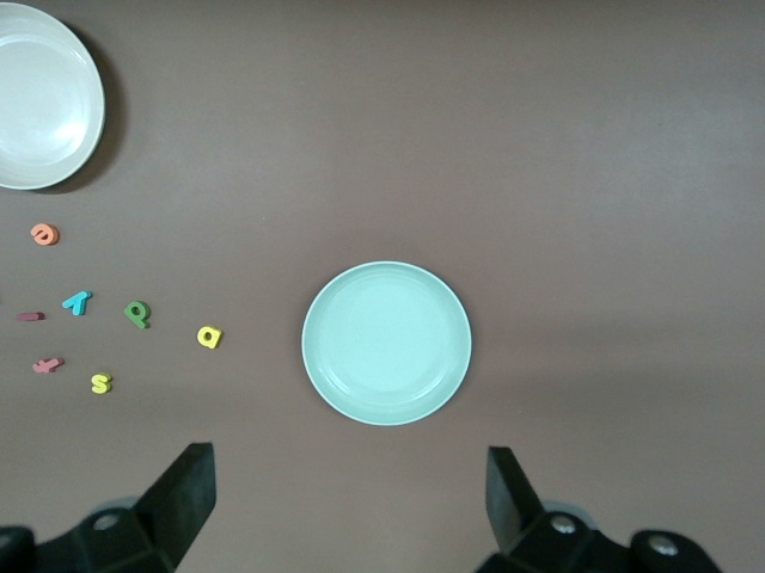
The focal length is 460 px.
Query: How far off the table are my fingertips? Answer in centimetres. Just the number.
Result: 39.9
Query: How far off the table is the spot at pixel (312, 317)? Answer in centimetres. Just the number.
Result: 2.2
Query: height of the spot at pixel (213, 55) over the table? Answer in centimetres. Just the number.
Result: 0.0
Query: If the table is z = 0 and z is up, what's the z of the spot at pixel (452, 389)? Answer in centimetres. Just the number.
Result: 2.3
